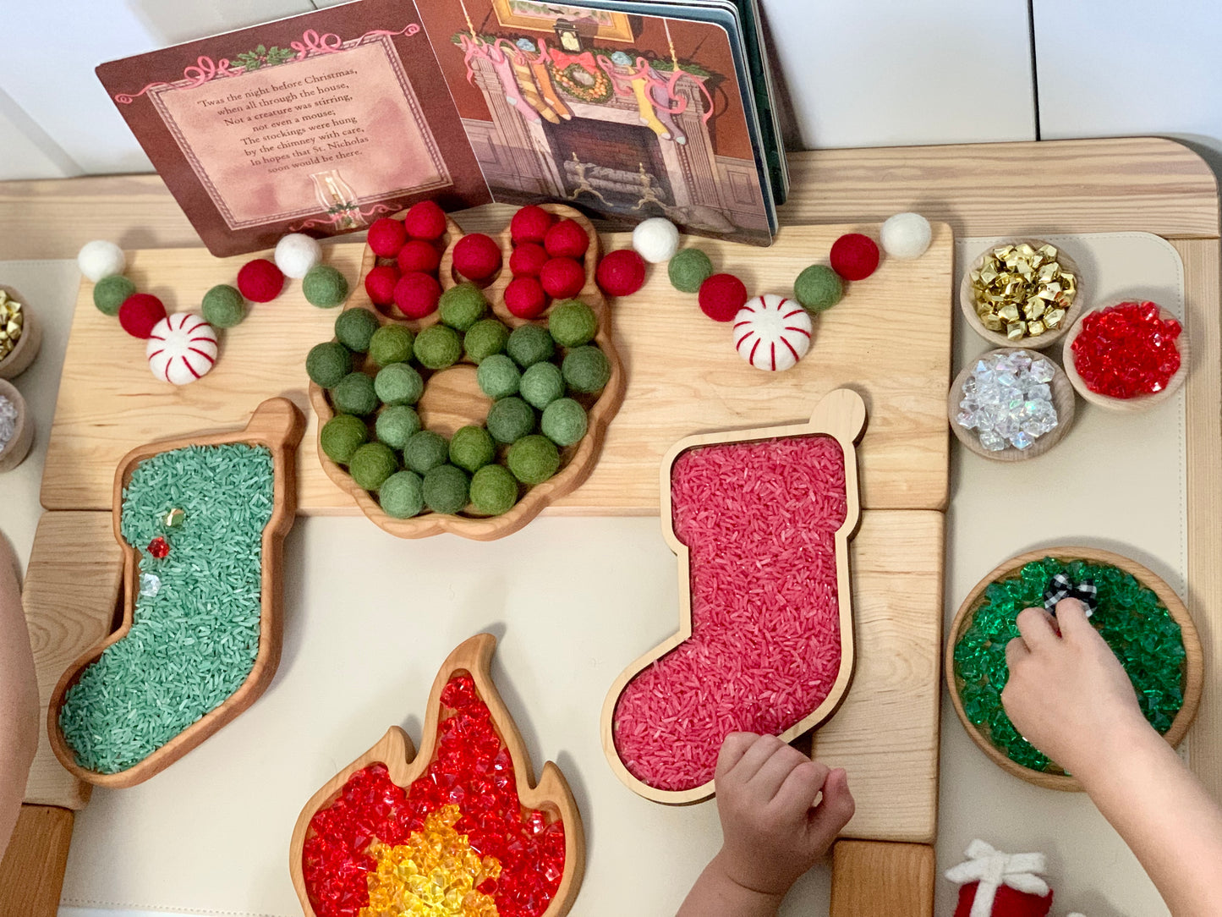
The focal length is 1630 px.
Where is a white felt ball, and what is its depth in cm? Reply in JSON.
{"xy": [772, 332], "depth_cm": 94.2}
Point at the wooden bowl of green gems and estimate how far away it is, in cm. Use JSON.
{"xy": [1116, 620], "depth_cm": 87.2}
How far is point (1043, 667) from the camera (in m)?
0.82
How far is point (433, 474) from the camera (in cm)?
95.1
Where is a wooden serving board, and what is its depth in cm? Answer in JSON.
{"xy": [647, 343], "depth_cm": 98.5}
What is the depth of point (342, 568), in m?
0.99
